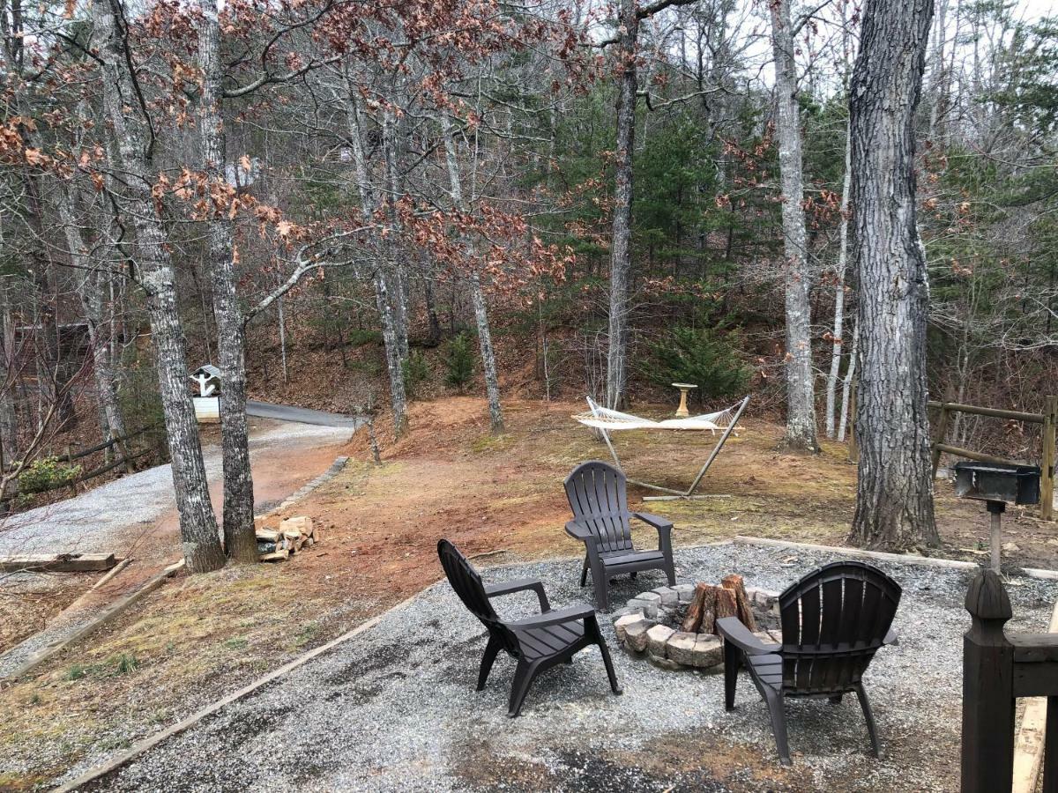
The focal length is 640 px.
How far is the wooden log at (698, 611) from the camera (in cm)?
330.5
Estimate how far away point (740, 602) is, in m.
3.227
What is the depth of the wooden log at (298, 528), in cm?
659.4
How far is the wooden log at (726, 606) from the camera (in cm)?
321.9
